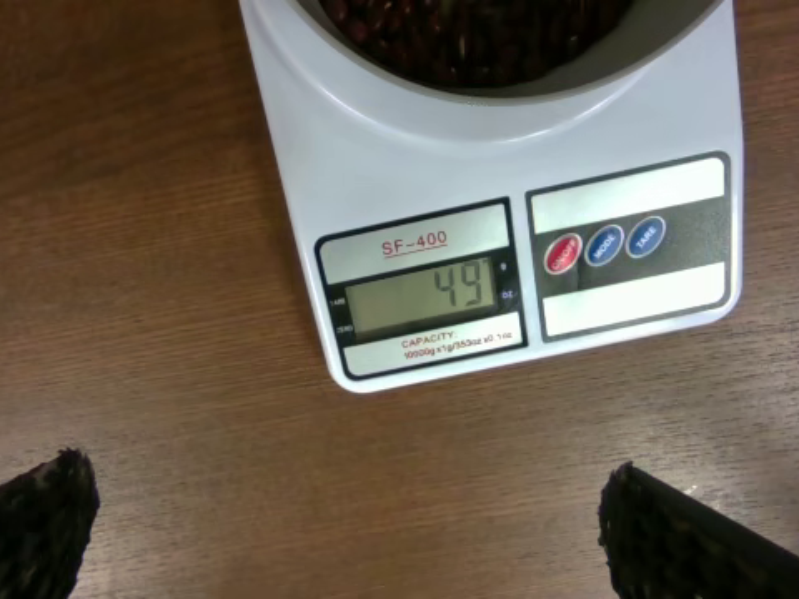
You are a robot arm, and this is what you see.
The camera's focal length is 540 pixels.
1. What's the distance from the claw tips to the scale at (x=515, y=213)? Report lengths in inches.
4.8 inches.
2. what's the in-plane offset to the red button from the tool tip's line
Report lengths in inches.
Right by 2.9 inches / up by 0.2 inches.
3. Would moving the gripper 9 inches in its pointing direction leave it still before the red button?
No.
